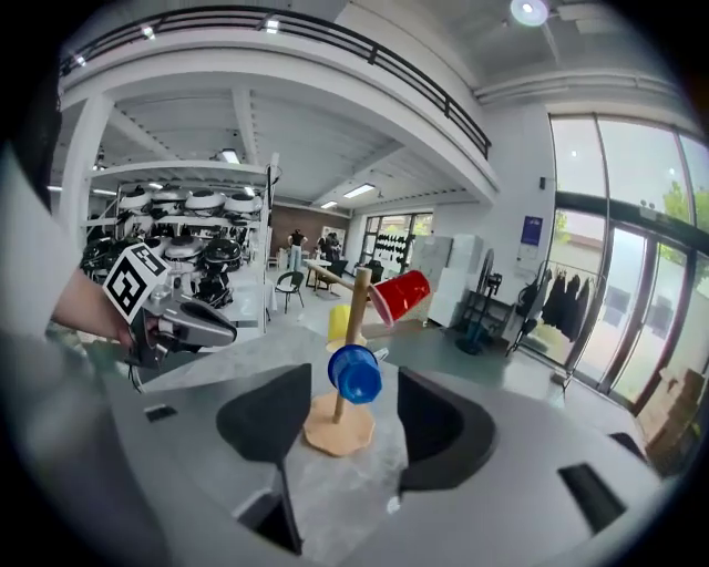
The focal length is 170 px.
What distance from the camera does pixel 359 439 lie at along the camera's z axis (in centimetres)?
27.0

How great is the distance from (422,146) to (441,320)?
8.909ft

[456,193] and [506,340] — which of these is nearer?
[506,340]

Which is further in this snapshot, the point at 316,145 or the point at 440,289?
the point at 440,289

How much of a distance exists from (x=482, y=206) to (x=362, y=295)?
367.3cm

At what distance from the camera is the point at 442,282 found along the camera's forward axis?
9.408 feet

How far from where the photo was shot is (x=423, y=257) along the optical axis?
3322 mm

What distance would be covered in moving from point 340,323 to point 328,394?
23.1 cm

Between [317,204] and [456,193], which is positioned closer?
[456,193]

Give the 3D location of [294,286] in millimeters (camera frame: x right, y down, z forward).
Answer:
(-1232, 28, 3099)

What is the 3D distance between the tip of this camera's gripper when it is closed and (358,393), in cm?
8.2

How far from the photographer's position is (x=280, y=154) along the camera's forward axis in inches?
97.98

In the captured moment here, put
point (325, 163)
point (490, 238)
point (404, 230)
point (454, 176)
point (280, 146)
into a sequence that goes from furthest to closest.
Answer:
point (404, 230) → point (325, 163) → point (490, 238) → point (280, 146) → point (454, 176)

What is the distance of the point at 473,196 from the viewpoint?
8.721 feet

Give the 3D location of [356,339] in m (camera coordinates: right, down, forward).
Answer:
(-0.003, 0.081, 0.241)

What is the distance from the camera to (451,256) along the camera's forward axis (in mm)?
2906

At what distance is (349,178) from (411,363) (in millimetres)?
3476

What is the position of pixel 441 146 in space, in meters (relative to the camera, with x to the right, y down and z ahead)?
(1.008, -1.670, 1.547)

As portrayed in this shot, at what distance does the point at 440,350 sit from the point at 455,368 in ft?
1.237

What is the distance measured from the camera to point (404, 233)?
4.701 meters

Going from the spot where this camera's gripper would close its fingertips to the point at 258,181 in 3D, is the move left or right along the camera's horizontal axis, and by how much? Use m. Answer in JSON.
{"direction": "left", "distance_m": 0.938}

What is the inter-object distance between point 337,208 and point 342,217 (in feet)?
1.161

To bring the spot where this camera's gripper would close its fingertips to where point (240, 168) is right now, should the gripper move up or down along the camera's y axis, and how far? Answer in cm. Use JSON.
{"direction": "up", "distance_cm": 93.4}

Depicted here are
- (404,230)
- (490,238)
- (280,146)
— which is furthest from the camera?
(404,230)

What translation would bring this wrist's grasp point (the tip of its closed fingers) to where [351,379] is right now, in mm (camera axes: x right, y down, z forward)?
(1, 45, 53)

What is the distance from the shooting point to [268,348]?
20.11 inches

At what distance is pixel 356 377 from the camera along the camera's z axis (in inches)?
6.34
